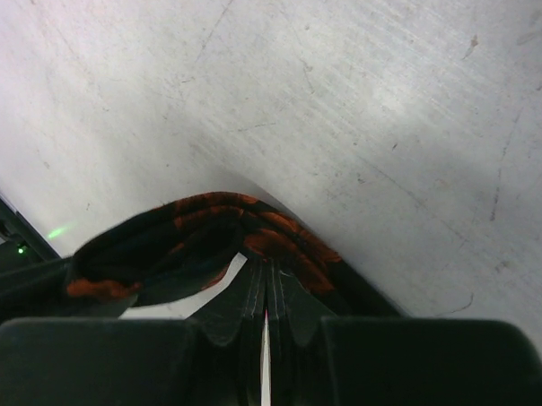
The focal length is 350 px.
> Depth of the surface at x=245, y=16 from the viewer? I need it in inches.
4.6
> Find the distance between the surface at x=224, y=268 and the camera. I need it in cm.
14.2
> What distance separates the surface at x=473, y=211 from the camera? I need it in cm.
10.3
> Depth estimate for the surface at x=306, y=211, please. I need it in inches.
5.6
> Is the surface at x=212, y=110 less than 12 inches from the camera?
Yes
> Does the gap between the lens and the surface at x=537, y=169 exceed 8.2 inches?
No
